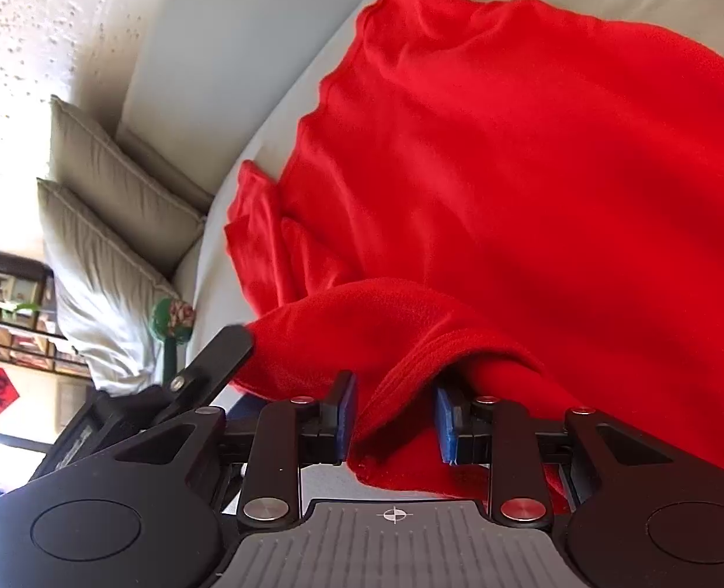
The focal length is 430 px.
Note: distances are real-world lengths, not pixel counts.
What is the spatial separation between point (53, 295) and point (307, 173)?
6.169 feet

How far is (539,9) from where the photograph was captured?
0.613 feet

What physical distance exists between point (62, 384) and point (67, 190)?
2.51 meters

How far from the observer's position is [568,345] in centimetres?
14.1

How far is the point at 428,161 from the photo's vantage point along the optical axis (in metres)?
0.25

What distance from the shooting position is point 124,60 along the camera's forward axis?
2.270 ft

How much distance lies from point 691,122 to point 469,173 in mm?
119

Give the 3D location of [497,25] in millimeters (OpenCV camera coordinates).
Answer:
(76, -158, 211)

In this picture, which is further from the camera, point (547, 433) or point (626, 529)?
point (547, 433)

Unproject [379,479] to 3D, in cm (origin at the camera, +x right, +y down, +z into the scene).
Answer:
(0.4, 5.6, 12.4)

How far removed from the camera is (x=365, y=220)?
0.926 feet

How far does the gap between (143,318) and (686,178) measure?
3.070ft

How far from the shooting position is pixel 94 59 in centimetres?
67.4

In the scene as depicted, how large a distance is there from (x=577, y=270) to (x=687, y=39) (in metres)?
0.10

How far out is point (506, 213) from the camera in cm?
18.3

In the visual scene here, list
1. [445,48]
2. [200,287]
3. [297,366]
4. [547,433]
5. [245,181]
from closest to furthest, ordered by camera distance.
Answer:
[547,433] → [297,366] → [445,48] → [245,181] → [200,287]

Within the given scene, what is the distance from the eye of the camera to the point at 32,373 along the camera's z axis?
2.46 m

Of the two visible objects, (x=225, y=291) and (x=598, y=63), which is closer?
(x=598, y=63)

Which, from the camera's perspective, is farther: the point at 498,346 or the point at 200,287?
the point at 200,287

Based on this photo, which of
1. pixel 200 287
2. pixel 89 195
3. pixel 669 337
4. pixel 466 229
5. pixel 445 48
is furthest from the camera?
pixel 89 195

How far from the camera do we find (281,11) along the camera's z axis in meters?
0.47

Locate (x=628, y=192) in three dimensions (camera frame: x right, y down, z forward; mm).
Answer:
(94, -36, 131)

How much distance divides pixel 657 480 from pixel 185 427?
0.09m
